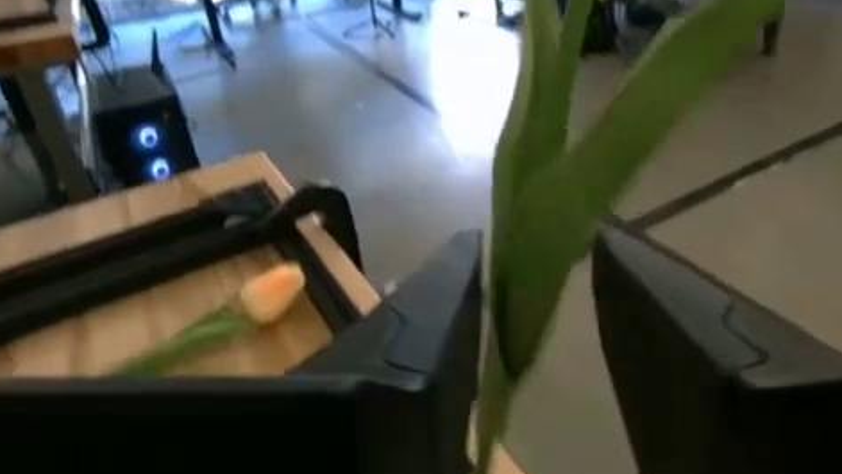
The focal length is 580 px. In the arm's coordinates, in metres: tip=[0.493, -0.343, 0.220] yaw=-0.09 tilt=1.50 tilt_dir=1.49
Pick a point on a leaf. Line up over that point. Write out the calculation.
Leaf: at (567, 197)
Spot straight below the gripper: (550, 258)
Error right in the picture ≈ 0.002 m
Error up in the picture ≈ -0.004 m
Picture right, in the arm's axes = (cos(yaw), sin(yaw)) = (cos(-0.09), sin(-0.09)) = (0.996, -0.090)
Picture up, in the arm's axes = (-sin(yaw), cos(yaw)) = (0.090, 0.996)
Move = error right × picture right + error up × picture up = 0.002 × (0.996, -0.090) + (-0.004) × (0.090, 0.996) = (0.002, -0.004) m
Target = tip + move = (0.493, -0.343) + (0.002, -0.004) = (0.495, -0.347) m
Length of the move = √(0.002² + (-0.004)²) = 0.004 m
Lined up before the move (within 0.02 m)? 0.004 < 0.02, so yes
